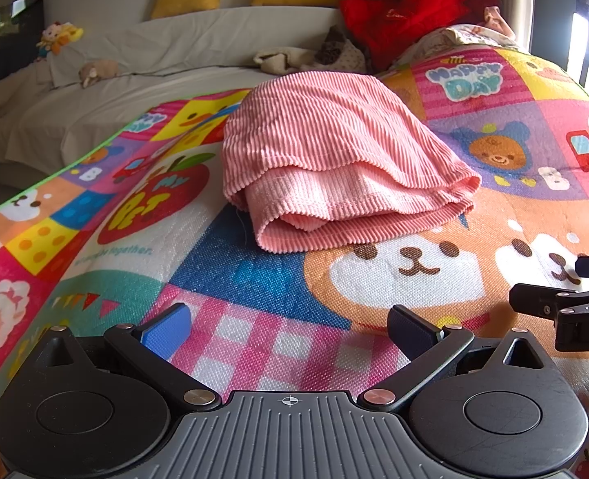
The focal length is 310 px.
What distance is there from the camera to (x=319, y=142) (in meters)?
0.202

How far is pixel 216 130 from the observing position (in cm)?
35.9

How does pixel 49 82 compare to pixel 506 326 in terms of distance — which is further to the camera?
pixel 49 82

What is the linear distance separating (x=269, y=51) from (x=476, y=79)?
2.553 feet

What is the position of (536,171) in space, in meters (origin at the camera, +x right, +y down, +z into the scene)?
(0.308, -0.085, 0.291)

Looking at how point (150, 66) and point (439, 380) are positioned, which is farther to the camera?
point (150, 66)

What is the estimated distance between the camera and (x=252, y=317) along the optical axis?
154mm

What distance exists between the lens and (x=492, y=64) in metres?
0.384

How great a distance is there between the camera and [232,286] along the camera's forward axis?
16.9cm

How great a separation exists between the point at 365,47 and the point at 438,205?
33.18 inches

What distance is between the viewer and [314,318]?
15.5 centimetres

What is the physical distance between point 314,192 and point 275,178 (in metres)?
0.025

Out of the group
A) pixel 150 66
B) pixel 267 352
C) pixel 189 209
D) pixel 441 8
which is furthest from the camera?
pixel 150 66

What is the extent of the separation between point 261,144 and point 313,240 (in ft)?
0.241

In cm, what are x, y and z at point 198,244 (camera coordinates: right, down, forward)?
(-6.3, 0.3, 19.3)

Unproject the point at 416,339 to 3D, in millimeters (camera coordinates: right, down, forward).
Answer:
(47, 38, 107)

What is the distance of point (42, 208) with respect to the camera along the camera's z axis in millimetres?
377

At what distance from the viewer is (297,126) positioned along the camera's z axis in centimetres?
20.8

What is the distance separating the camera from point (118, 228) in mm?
233

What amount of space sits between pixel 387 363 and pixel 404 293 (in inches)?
1.91

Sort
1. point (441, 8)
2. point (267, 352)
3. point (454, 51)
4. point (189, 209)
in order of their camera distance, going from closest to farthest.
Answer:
point (267, 352) < point (189, 209) < point (454, 51) < point (441, 8)

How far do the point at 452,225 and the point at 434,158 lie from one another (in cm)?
6.0

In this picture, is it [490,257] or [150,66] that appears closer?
[490,257]
